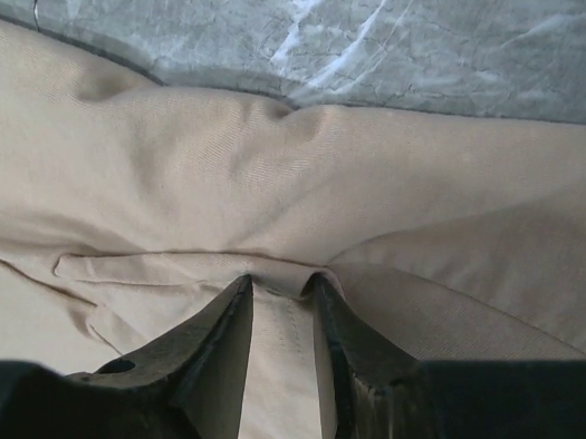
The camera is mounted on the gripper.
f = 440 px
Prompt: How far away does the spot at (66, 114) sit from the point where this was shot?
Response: 0.15 m.

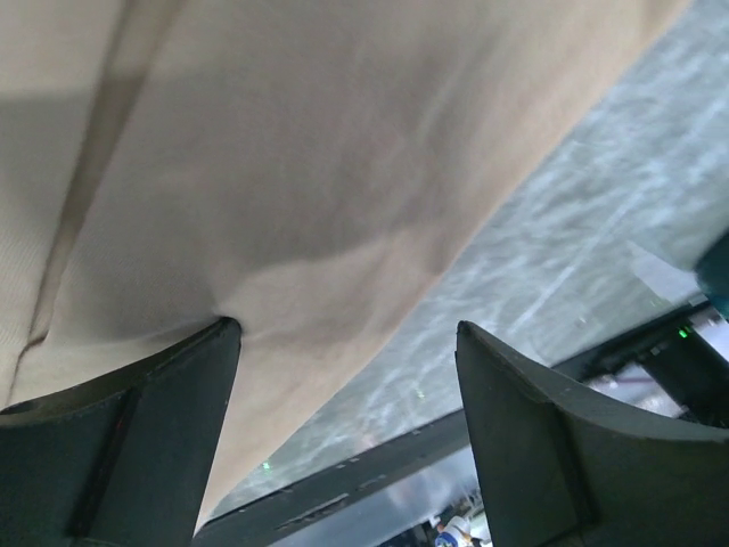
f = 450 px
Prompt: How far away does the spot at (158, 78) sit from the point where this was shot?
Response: 0.08 m.

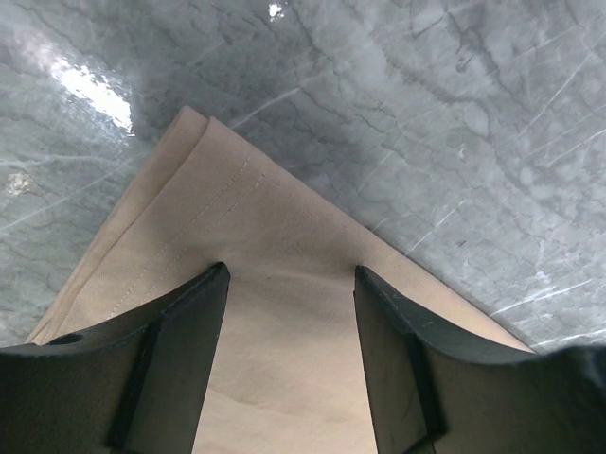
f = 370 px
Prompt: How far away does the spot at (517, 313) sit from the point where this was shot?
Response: 0.21 m.

